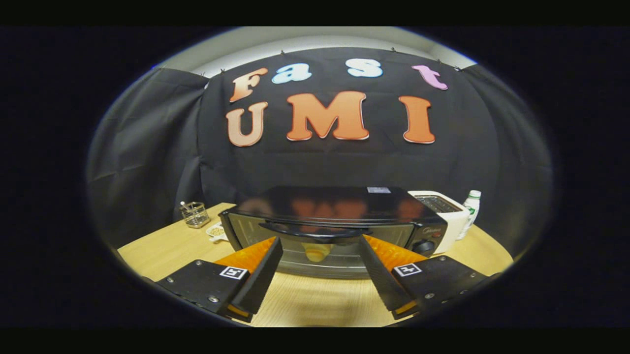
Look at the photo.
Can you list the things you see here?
There is a black and white oven on a wooden table, a white bottle, a small wire holder, two gripper fingers, and letters on a black cloth backdrop.
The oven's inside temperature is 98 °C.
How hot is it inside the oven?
It is 98 °C inside the oven.
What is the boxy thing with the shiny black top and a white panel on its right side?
It looks like a toaster oven or microwave.
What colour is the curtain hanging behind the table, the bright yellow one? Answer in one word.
Black.
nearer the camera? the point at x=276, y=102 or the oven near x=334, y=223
oven near x=334, y=223
